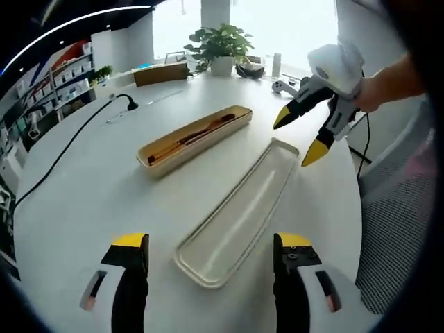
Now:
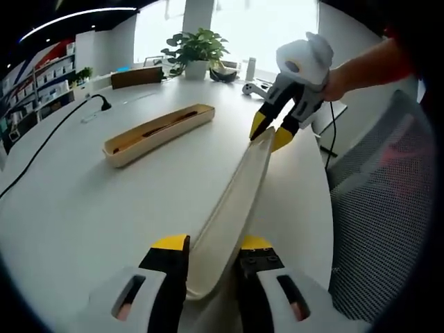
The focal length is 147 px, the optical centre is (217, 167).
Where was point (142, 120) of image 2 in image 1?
[175, 123]
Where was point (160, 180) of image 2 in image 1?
[204, 192]
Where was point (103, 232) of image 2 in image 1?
hidden
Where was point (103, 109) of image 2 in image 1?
[129, 109]
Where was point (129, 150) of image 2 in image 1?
[167, 159]
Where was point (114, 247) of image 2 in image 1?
[158, 265]
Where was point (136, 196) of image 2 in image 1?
[179, 211]
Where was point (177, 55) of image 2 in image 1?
[202, 51]
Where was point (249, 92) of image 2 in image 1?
[279, 90]
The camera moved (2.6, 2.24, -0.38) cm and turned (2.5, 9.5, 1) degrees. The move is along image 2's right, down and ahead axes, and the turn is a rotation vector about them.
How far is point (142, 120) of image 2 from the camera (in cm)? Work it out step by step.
In image 1: (175, 123)
Lens distortion: too large to triangulate
Depth ≈ 28.7 cm
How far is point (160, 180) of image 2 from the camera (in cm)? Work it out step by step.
In image 1: (204, 192)
Lens distortion: small
With the camera's turn undone = (204, 192) rotated by (-2.5, -9.5, -1) degrees = (179, 200)
Parallax in y = 200 − 180 = 20 px
Pixels from centre = 200 − 167 = 33 px
Depth = (focal length × move down − pixels from centre × move ahead) / parallax = (147 × 2.24 − 33 × (-0.38)) / 20 = (329.28 − (-12.54)) / 20 = 341.82 / 20 = 17.1 cm
